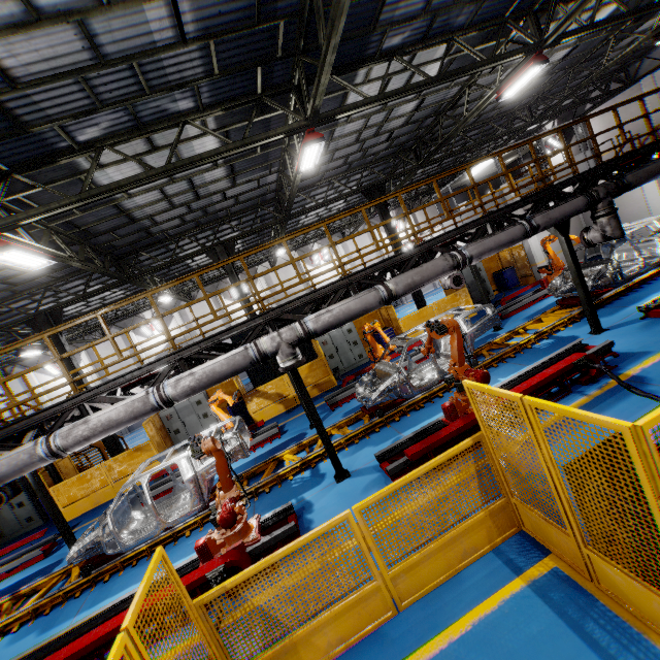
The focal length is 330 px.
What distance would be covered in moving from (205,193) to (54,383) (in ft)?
82.6

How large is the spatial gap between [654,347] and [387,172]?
16.3 meters

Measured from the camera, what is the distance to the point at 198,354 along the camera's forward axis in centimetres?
690

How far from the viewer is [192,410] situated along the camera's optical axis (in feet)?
49.8

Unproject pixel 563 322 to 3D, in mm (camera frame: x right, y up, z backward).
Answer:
(7399, 245, -10453)

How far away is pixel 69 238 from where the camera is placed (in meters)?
10.7

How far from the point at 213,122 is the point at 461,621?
10.8 m

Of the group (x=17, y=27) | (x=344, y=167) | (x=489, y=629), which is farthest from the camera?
(x=344, y=167)

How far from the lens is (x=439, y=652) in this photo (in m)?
3.54

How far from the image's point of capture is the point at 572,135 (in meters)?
24.1

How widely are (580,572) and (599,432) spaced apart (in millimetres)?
2763

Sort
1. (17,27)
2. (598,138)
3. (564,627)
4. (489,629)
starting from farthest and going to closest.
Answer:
(598,138), (17,27), (489,629), (564,627)

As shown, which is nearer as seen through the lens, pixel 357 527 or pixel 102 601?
pixel 357 527

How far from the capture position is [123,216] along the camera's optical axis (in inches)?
439

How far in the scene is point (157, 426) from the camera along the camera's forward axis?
14805mm

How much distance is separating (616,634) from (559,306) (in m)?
11.0

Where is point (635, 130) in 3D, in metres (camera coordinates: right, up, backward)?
(19.18, 12.52, -20.70)

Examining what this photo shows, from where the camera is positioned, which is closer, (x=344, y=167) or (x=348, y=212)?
(x=348, y=212)

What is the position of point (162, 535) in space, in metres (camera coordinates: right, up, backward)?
(-4.11, -5.04, -8.09)

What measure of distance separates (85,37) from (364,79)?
6992 mm

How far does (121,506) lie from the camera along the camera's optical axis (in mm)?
8797

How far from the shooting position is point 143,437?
23.5 metres

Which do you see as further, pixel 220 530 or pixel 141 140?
pixel 141 140
